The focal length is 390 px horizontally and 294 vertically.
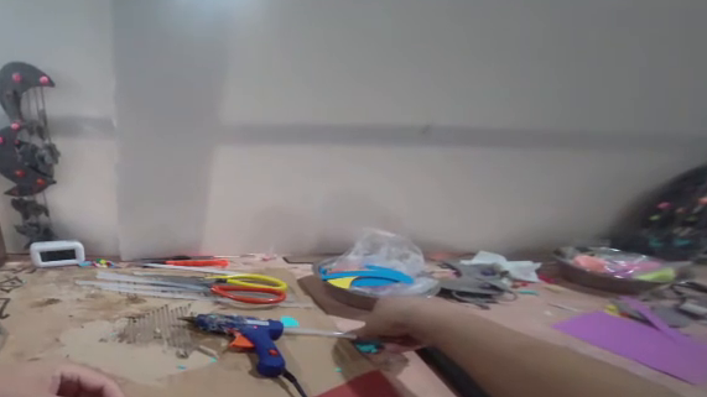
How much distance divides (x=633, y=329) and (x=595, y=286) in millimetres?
164

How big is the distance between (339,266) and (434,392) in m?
0.279

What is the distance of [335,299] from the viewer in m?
0.611

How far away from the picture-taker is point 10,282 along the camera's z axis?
1.367ft

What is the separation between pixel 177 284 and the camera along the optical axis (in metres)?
0.528

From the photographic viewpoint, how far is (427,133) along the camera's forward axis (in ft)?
2.530

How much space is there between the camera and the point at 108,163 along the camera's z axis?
52.8cm

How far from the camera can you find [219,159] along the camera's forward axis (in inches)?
24.69

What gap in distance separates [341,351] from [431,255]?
50.3 centimetres

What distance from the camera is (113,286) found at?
0.478 metres

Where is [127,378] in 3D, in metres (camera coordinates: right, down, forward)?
(-0.188, 0.214, 0.293)

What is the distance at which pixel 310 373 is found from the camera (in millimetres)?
389

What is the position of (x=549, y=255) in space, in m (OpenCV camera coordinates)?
(0.324, 0.150, 0.929)

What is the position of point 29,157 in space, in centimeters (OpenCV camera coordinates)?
(-41.3, -10.3, 46.3)

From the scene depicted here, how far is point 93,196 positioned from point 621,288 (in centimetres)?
88.1

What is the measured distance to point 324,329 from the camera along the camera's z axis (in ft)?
1.598
